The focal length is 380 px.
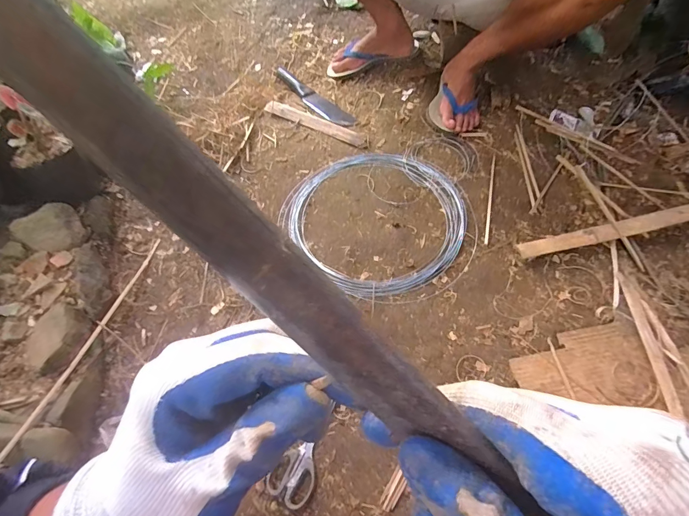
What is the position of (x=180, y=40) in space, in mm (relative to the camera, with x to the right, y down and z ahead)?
(-534, -707, 1246)

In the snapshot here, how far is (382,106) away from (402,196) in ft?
0.986

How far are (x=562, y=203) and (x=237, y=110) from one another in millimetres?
833

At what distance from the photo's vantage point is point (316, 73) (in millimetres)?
1095

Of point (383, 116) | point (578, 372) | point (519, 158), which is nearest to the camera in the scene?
point (578, 372)

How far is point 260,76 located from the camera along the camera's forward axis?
3.658ft

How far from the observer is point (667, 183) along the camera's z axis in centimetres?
82.2

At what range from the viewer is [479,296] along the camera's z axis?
2.356ft

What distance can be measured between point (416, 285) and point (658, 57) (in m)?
0.906

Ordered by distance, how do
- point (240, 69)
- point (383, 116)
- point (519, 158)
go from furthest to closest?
point (240, 69) > point (383, 116) > point (519, 158)

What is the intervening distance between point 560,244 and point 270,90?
839mm

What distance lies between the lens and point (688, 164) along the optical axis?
2.667 feet

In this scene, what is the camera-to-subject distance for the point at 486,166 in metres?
0.859

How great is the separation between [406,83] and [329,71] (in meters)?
0.217

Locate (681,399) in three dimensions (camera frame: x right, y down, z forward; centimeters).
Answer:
(53.7, 22.6, 61.1)

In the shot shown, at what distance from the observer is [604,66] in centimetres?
100.3

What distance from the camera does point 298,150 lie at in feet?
3.074

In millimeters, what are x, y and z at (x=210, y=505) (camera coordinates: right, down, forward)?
(-53, 97, 151)

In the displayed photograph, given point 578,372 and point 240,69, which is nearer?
point 578,372

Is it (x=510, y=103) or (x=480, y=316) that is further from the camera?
(x=510, y=103)

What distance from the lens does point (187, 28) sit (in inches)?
49.71

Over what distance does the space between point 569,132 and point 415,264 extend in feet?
1.608
